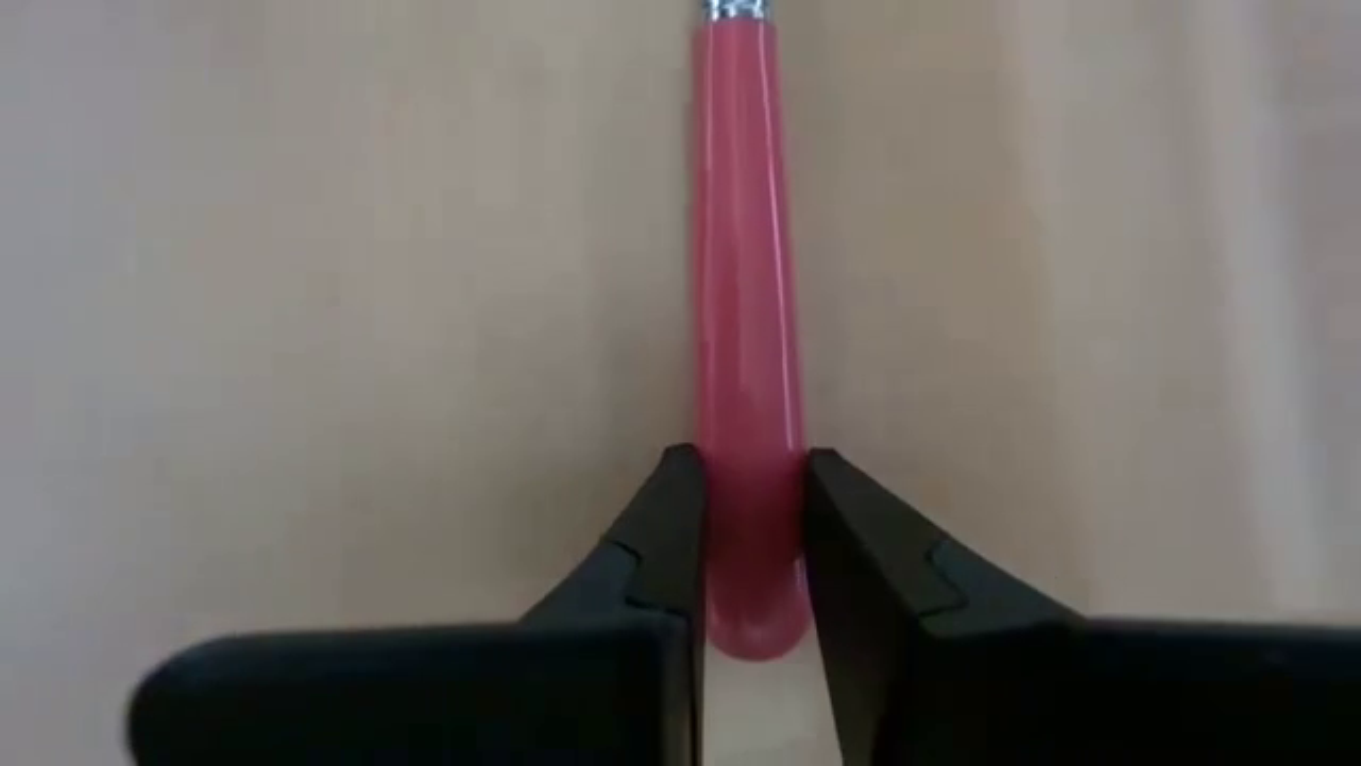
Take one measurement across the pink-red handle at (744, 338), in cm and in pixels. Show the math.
Actual span ≈ 1.2 cm
Edge pixels: (699, 341), (795, 336)
Span in the image = sqrt((795 - 699)^2 + (341 - 336)^2) = 96 px
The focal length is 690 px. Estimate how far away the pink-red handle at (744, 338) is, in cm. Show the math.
Distance = focal length * actual span / span in the image = 690 * 1.2 / 96 = 8.6 cm
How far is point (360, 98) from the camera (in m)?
0.08
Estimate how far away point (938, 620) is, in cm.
5.9
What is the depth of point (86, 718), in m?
0.09
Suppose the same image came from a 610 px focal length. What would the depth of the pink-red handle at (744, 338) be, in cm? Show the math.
Distance = focal length * actual span / span in the image = 610 * 1.2 / 96 = 7.6 cm
